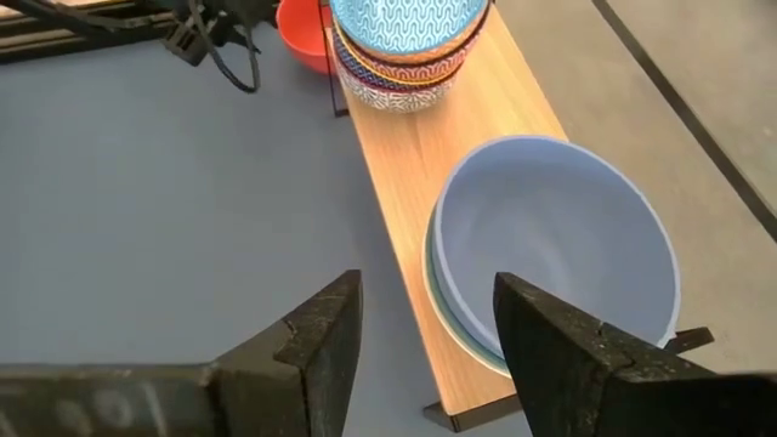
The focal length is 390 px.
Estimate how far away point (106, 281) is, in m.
0.46
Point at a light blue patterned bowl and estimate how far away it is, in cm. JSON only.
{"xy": [392, 26], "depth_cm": 28.5}
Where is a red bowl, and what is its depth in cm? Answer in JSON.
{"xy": [298, 17], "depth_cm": 56.8}
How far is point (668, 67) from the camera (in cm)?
171.7
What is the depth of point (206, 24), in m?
0.45
